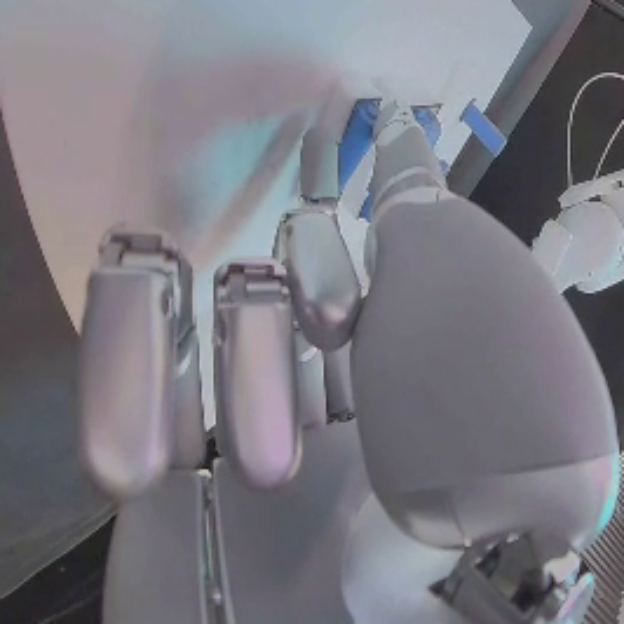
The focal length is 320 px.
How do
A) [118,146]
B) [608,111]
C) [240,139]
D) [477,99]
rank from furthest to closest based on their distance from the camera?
[608,111], [477,99], [240,139], [118,146]

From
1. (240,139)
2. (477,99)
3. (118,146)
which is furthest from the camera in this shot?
(477,99)

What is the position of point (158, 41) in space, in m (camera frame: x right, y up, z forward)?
(-0.041, 0.050, 0.062)

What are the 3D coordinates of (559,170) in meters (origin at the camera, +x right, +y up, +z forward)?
(0.558, 0.240, 0.537)

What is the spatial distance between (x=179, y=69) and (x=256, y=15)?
0.99 inches

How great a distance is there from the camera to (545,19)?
226 mm

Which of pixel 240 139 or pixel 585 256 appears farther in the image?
pixel 585 256

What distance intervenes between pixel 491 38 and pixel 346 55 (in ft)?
0.53

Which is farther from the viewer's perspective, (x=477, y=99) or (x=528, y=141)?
(x=528, y=141)

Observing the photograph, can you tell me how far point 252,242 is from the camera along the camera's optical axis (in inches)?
6.17

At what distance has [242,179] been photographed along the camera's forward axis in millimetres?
120

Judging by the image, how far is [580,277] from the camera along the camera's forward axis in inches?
11.00

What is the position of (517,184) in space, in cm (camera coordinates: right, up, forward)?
(48.4, 23.1, 61.5)

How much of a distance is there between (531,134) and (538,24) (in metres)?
0.42

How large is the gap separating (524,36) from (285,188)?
29.0 centimetres

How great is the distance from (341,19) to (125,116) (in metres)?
0.08

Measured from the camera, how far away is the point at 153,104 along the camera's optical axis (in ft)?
0.24

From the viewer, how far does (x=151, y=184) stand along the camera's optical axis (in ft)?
0.30

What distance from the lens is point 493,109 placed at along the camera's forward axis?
1.028 ft

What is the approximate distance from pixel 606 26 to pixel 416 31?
0.69 meters

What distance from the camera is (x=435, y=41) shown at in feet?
0.44

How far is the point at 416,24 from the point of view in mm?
115

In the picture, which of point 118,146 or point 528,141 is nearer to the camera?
point 118,146
